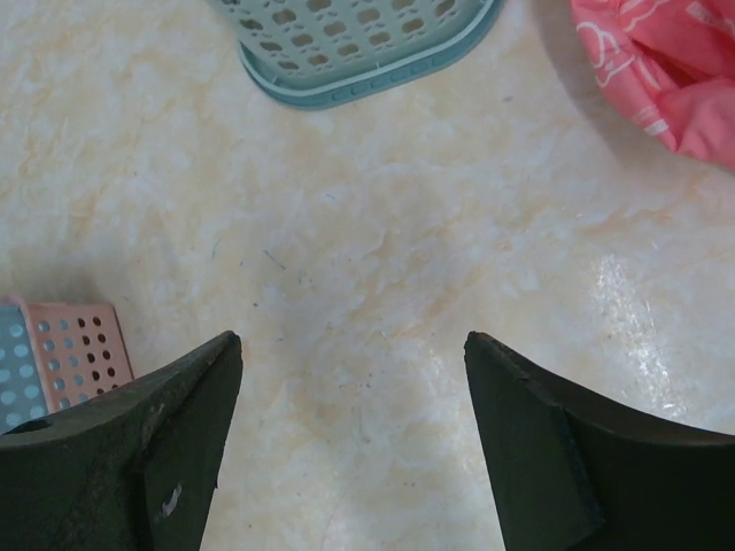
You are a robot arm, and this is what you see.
The distance from the camera to the surface at (666, 43) is 250 mm.
Of the surface at (478, 49) and the surface at (167, 488), the camera is closer to the surface at (167, 488).
Between the surface at (278, 505) and the surface at (436, 533), the distance is 124 mm.
By my estimate, the surface at (278, 505) is 350 mm from the camera.
Measured from the camera, the surface at (436, 533) is 311 mm away.
Of the surface at (619, 530) and the surface at (656, 255), the one with the larger depth is the surface at (656, 255).
